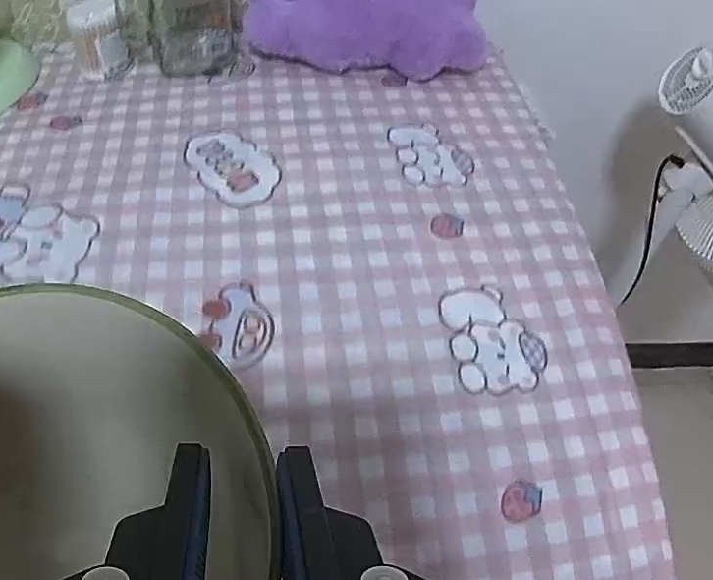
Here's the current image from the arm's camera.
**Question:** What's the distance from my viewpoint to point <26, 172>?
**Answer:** 437 millimeters

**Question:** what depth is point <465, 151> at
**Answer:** 490 millimeters

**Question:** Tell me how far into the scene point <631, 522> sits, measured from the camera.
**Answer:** 304 millimeters

